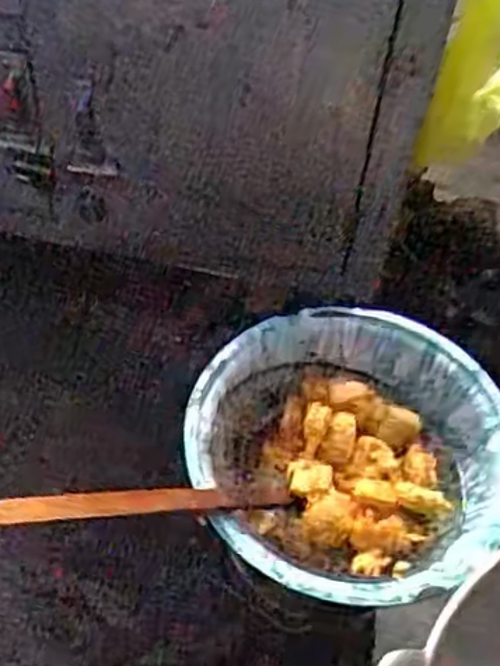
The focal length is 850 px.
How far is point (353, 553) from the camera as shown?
1050 mm

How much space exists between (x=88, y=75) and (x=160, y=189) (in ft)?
0.77

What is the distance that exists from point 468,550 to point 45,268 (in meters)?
0.86

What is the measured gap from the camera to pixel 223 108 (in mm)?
1243

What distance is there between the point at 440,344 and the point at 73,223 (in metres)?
0.63

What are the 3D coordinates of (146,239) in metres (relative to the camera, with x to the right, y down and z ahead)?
(-0.178, -0.160, 1.461)

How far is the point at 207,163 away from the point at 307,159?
5.99 inches

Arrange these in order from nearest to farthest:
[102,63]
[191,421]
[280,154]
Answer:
1. [191,421]
2. [102,63]
3. [280,154]

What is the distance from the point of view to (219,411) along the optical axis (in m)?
1.11

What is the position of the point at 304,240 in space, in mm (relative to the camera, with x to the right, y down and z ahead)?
(90, -154, 1458)

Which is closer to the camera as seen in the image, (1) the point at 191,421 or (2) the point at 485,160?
(1) the point at 191,421

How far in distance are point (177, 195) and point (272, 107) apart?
9.47 inches

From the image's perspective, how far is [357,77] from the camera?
45.55 inches

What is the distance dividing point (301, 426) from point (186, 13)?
54.8 centimetres

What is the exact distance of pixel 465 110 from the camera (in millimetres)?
1398

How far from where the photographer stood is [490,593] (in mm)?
863

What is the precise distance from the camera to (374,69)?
3.730 feet

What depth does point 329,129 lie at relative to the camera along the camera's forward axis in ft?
4.13

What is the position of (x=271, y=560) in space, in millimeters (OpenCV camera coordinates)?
(24, 263, 980)

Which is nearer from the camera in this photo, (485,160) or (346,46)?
(346,46)

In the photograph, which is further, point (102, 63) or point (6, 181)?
point (6, 181)

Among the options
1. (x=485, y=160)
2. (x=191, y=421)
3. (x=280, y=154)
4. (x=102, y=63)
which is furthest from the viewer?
(x=485, y=160)

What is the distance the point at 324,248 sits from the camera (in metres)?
1.46
